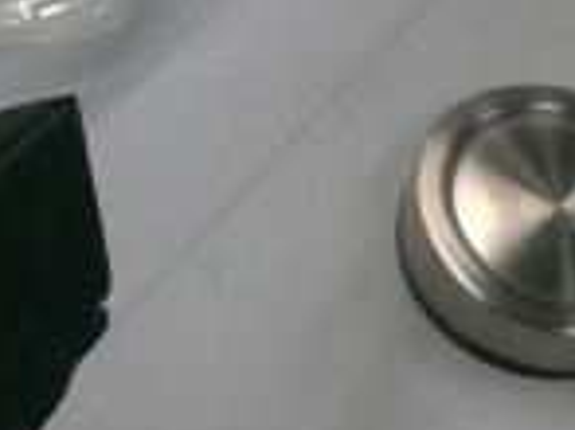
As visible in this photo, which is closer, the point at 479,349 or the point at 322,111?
the point at 479,349

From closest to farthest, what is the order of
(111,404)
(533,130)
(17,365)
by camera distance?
1. (17,365)
2. (111,404)
3. (533,130)

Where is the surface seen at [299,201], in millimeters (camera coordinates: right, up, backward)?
(4, 3, -212)

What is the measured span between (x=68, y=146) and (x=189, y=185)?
12.6cm

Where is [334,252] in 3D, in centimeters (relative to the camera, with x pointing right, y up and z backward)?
(1.2, -0.9, -20.4)

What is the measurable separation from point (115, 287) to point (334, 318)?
48 mm

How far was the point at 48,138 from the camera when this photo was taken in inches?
3.35

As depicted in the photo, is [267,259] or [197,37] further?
[197,37]

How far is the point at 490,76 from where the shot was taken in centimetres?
23.9

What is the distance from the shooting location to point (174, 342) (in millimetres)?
191

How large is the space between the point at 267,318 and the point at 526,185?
0.067 meters

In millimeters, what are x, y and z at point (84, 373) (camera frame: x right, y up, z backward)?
(-40, -32, -187)

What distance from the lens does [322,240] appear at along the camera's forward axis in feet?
0.676

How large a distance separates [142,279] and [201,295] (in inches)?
0.52

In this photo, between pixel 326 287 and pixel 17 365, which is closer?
pixel 17 365

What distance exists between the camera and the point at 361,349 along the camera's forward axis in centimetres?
19.0

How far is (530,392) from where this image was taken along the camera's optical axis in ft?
0.605

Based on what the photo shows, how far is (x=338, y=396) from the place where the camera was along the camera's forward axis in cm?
18.4

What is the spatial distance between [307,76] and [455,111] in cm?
4.8

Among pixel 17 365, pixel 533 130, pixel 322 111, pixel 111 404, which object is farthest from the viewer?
pixel 322 111

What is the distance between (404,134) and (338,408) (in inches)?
3.09

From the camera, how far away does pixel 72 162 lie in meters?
0.088

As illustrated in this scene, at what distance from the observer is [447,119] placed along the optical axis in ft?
0.668
